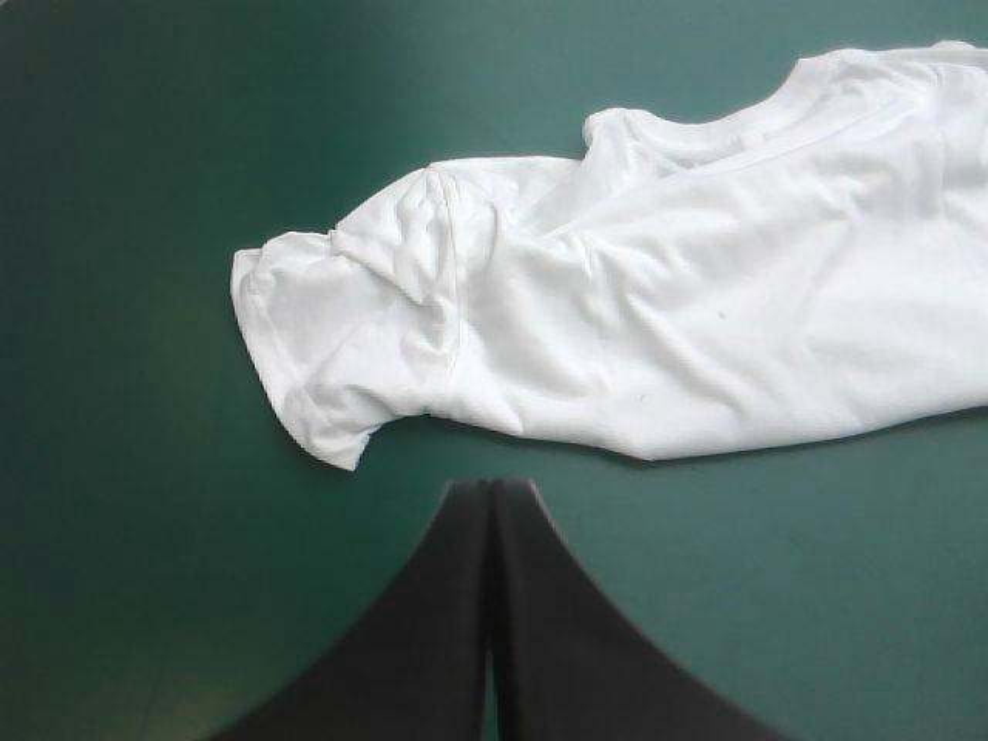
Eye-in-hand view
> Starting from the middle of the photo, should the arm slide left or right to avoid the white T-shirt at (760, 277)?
left
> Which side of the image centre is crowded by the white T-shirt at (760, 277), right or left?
right
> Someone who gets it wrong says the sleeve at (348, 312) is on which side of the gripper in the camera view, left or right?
right
